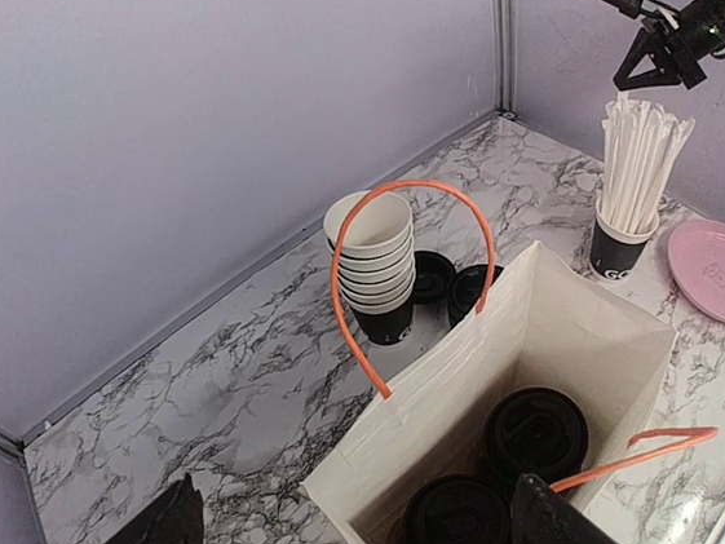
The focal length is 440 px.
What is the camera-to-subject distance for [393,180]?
778mm

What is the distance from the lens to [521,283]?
0.283 m

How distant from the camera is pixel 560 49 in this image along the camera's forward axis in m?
0.720

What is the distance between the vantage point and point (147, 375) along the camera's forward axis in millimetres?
584

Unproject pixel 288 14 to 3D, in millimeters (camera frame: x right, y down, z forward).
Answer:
(-97, -347, 514)

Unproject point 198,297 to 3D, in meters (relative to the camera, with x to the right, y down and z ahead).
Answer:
(-0.262, 0.041, 0.663)

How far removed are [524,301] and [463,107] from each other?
25.75 inches

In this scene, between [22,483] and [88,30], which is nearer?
[88,30]

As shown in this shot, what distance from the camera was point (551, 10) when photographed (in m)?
0.677

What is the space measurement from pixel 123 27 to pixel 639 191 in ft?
2.111

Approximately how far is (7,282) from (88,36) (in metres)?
0.326

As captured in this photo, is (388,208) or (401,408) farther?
(388,208)

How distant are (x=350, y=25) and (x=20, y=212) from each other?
52.4 cm

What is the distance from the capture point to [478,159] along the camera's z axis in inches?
30.41

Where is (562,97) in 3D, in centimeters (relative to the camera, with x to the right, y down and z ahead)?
(41.2, -35.8, 78.6)

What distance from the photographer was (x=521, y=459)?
0.301 metres

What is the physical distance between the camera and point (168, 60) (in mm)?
450

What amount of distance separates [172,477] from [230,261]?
1.125 ft

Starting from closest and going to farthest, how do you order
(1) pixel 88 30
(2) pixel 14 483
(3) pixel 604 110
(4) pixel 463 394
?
(4) pixel 463 394 → (1) pixel 88 30 → (2) pixel 14 483 → (3) pixel 604 110

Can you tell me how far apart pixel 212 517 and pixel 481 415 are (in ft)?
1.083

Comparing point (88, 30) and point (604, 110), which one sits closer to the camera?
point (88, 30)

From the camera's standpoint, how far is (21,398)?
0.519 m

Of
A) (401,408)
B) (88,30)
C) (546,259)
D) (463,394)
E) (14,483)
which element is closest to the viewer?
(401,408)
